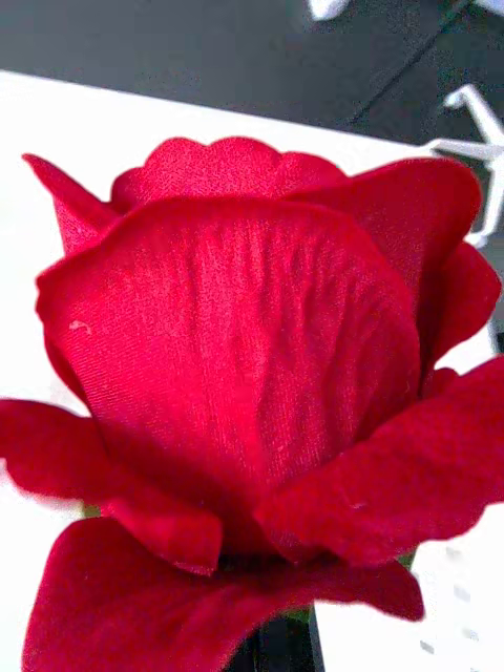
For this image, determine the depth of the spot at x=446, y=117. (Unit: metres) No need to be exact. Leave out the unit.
1.8
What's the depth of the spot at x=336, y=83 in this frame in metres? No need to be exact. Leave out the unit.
1.6
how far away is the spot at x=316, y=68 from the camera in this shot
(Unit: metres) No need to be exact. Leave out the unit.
1.5
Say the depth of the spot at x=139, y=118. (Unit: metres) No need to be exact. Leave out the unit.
0.3
